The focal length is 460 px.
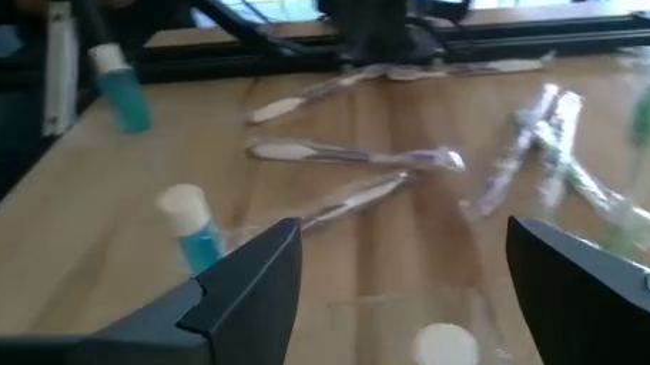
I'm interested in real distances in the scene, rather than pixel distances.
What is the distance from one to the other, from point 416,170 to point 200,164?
0.648 feet

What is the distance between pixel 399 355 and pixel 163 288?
16.6cm

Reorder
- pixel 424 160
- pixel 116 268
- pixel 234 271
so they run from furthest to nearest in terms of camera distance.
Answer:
pixel 424 160 → pixel 116 268 → pixel 234 271

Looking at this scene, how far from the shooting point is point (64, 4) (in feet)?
1.71

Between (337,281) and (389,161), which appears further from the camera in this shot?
(389,161)

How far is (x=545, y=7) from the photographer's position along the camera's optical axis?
0.60m

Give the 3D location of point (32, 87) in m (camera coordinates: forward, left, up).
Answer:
(0.597, 0.361, 0.119)

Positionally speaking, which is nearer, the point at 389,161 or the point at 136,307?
the point at 136,307

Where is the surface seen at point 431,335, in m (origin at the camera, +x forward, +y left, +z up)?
(0.164, -0.038, -0.054)

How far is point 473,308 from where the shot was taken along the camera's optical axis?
0.28 m

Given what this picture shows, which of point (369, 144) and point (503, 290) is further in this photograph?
point (369, 144)

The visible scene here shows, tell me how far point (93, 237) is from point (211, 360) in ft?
1.17

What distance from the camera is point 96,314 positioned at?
31.7 centimetres

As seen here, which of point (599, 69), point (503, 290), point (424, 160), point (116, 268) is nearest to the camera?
point (503, 290)

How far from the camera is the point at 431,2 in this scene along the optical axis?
1.199 feet

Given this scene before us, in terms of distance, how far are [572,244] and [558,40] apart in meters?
0.52

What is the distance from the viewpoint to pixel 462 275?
11.84 inches

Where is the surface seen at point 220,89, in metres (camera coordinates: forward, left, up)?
(0.548, 0.121, 0.110)

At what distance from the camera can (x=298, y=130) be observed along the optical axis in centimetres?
45.9

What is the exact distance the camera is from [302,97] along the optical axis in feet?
1.64

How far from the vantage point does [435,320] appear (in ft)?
0.92

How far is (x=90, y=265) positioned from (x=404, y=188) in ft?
0.79

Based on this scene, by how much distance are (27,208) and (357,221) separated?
281mm
